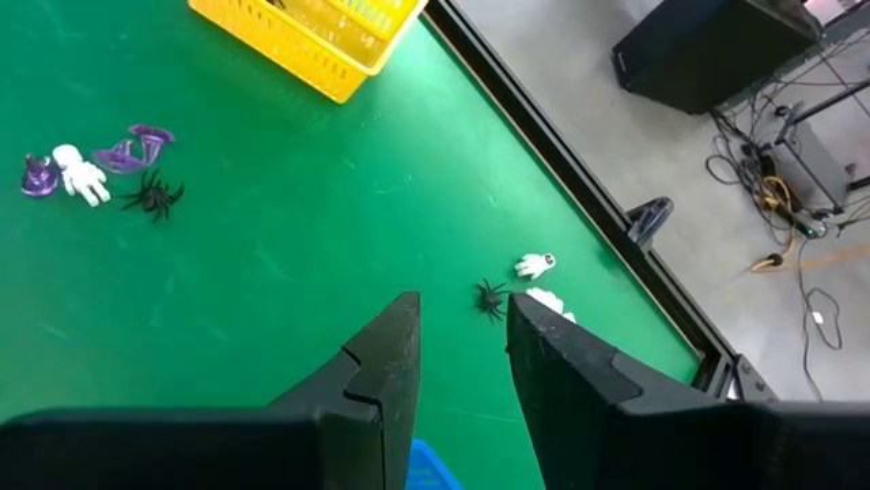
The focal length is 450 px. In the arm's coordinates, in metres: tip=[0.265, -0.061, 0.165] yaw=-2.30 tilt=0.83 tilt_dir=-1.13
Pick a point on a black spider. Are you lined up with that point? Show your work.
Black spider: pixel (152, 196)
Where the gripper would land if lowered vertically: (332, 379)
Offset right in the image ≈ -0.114 m
Offset up in the image ≈ 0.097 m
Image right, in the arm's axes = (cos(yaw), sin(yaw)) = (cos(-2.30), sin(-2.30)) = (-0.666, -0.746)
Image up, in the arm's axes = (-sin(yaw), cos(yaw)) = (0.746, -0.666)
Move = offset right * image right + offset up * image up = -0.114 * (-0.666, -0.746) + 0.097 * (0.746, -0.666) = (0.148, 0.020) m
New position = tip + move = (0.265, -0.061) + (0.148, 0.020) = (0.413, -0.041) m
Distance to move = sqrt(0.148^2 + 0.020^2) = 0.149 m
Lined up (within 0.02 m)? 0.149 >= 0.02, so no
